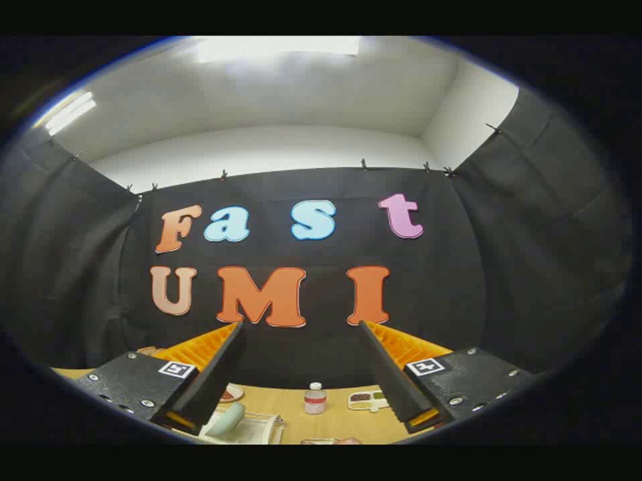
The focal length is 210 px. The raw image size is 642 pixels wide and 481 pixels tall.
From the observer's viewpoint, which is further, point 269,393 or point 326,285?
point 326,285

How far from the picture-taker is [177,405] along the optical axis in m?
0.043

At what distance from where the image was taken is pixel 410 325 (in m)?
0.647

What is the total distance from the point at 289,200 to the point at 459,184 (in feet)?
2.699

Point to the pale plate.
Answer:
[226,421]

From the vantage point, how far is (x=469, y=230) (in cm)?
76.6

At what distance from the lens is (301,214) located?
0.764 m

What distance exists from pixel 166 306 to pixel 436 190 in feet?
4.119

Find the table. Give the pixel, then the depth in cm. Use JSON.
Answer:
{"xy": [289, 411], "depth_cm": 40.4}

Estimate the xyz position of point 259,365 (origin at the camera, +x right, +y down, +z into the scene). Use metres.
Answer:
(-0.194, 0.412, 0.587)

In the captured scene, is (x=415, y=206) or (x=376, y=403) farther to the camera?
(x=415, y=206)

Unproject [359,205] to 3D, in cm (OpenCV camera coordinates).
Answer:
(14.5, -13.3, 78.2)

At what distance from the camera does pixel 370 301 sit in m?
0.670

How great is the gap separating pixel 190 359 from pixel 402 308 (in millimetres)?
704

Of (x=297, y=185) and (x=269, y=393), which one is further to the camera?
(x=297, y=185)

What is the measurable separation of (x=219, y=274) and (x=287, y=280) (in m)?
0.254

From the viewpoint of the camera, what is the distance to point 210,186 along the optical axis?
0.823 metres

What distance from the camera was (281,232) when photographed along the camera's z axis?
2.435 feet

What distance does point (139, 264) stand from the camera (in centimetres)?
68.1
